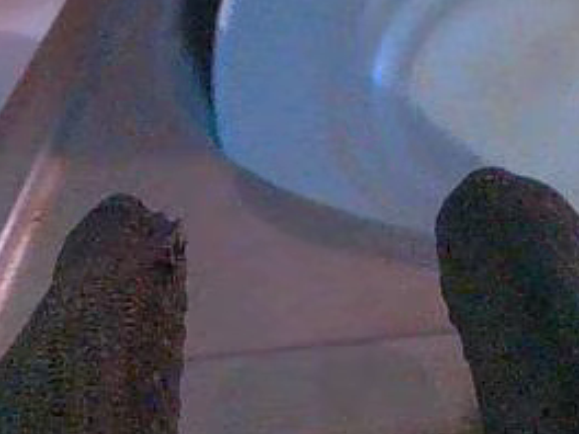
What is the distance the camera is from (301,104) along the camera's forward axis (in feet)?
0.786

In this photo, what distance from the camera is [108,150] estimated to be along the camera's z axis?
0.198 metres

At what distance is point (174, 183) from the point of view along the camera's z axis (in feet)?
0.598

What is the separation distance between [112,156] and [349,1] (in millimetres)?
88

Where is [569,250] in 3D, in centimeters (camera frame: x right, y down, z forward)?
(2.5, 0.3, 8.0)

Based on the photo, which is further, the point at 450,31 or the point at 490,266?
the point at 450,31

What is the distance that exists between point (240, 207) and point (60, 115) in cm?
6.9

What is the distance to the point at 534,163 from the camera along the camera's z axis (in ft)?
0.750

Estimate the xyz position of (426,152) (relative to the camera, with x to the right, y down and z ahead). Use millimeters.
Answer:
(36, -17, 238)

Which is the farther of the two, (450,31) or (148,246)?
(450,31)

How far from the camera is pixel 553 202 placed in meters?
0.089

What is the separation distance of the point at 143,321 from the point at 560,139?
0.171 meters

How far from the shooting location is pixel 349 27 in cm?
24.5

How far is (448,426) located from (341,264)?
3.8 cm

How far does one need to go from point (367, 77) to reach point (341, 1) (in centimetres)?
2.2

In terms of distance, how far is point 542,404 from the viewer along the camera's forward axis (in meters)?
0.073

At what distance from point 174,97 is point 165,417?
140mm

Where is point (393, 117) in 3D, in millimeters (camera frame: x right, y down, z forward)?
(28, -27, 243)

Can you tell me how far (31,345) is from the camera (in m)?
0.074

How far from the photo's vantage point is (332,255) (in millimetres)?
151
